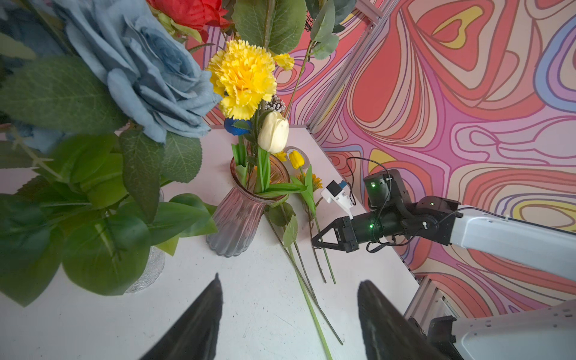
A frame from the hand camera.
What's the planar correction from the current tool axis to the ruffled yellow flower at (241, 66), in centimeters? Left 4.2 centimeters; up 8.9 centimeters.
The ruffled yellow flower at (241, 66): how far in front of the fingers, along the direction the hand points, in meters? 0.137 meters.
